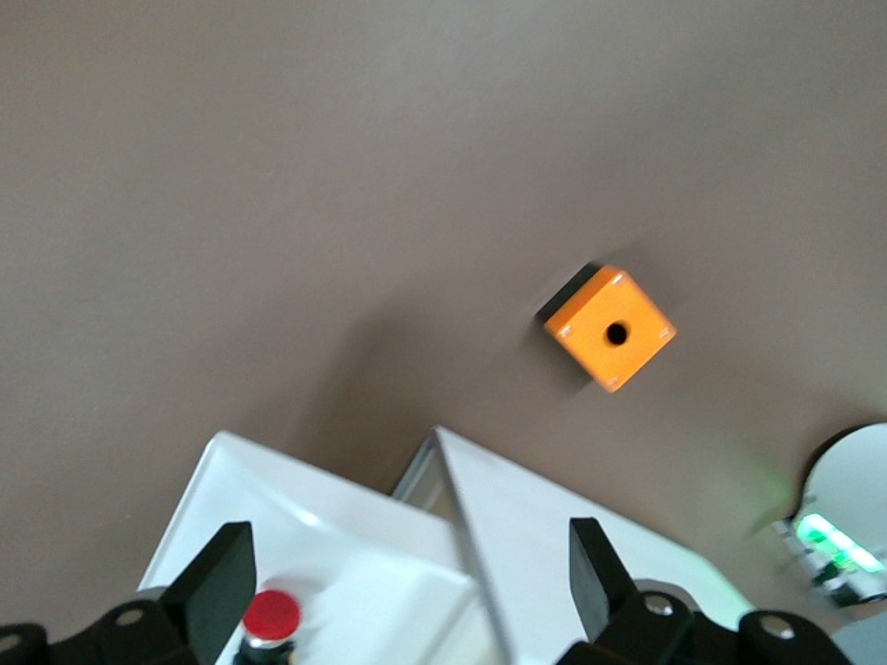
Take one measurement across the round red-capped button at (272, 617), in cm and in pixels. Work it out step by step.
Actual size ≈ 3.1 cm
Edge pixels: (262, 639), (285, 593)
Apparent size = √((285 - 262)² + (639 - 593)²) = 51 px
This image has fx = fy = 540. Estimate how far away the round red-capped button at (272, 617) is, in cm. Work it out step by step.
Depth = focal length × actual size / apparent size = 540 × 3.1 / 51 = 32.8 cm
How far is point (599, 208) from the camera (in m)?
0.473
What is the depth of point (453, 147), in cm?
44.3
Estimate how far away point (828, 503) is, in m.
0.554
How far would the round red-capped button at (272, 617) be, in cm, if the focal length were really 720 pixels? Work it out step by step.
Depth = focal length × actual size / apparent size = 720 × 3.1 / 51 = 43.8 cm
